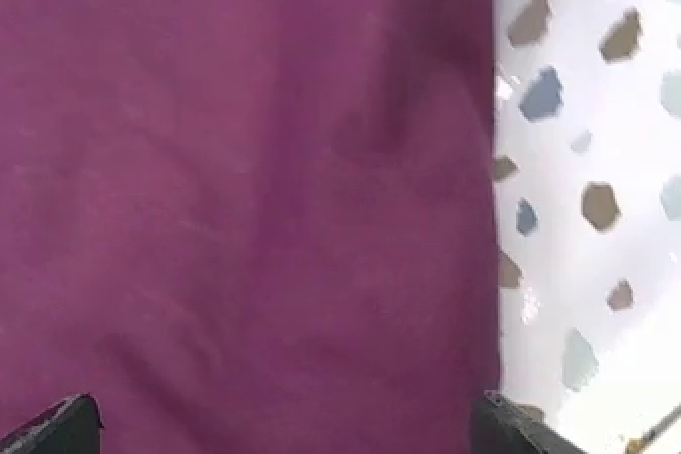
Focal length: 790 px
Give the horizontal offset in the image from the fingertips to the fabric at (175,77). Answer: left: 3.8 cm
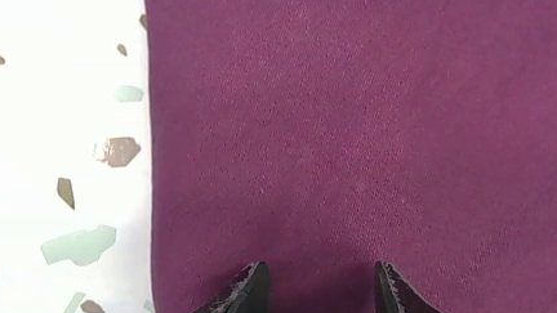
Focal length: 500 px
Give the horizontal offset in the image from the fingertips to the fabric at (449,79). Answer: right: 4.7 cm
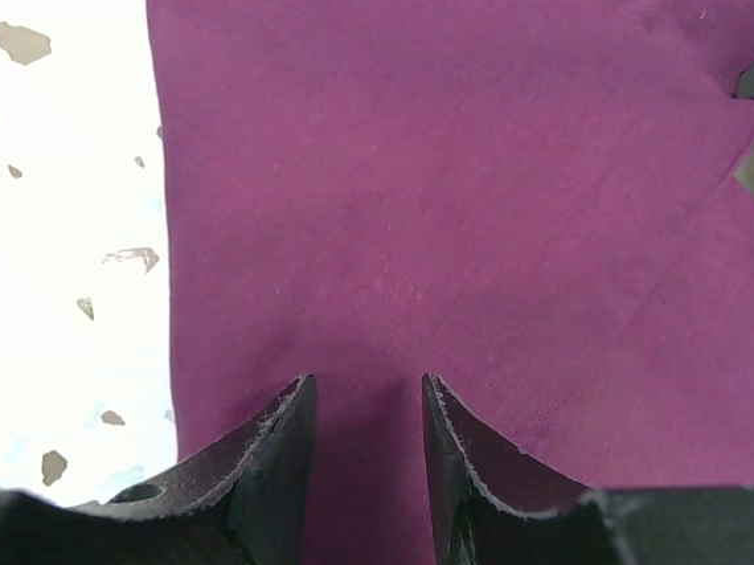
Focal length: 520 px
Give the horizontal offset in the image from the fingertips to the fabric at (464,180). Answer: right: 3.4 cm
